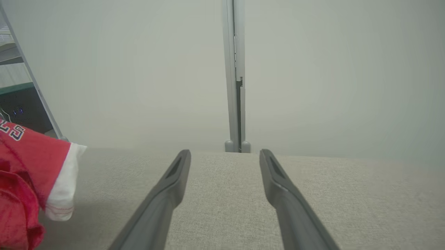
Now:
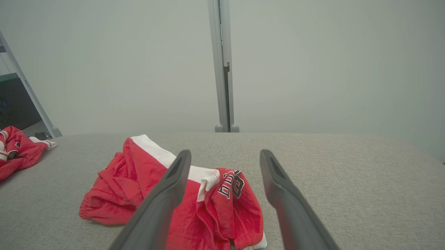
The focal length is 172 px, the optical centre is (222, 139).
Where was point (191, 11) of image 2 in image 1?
[204, 24]
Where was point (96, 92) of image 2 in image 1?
[106, 104]
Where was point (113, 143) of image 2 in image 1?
[115, 162]
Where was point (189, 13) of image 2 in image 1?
[203, 26]
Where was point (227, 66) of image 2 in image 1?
[240, 80]
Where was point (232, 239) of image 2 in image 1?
out of view
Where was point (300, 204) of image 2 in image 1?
on the gripper
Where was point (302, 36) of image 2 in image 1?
[322, 50]
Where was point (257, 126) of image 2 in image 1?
[270, 144]
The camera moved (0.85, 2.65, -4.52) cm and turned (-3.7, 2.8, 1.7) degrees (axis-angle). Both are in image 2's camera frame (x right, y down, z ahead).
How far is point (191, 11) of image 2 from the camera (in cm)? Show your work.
In image 1: (204, 24)
Lens distortion: small
Without the rotation = (204, 24) rotated by (3.7, -2.8, -1.7) degrees = (191, 7)
Parallax in y = 7 - 11 = -4 px, too small to triangulate
Estimated depth ≈ 59.3 cm
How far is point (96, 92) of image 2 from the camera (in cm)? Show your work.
In image 1: (106, 104)
Lens distortion: small
Without the rotation = (106, 104) rotated by (3.7, -2.8, -1.7) degrees = (90, 95)
Parallax in x = 90 - 96 = -6 px, too small to triangulate
Estimated depth ≈ 81.3 cm
